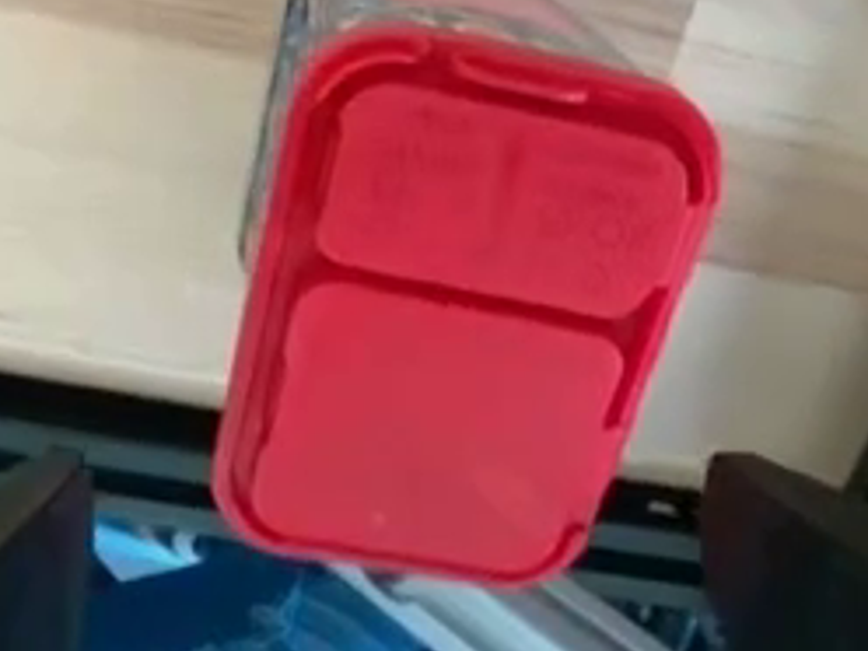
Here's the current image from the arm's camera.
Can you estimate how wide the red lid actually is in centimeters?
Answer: Roughly 4.6 cm
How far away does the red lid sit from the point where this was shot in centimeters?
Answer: Roughly 12.1 cm
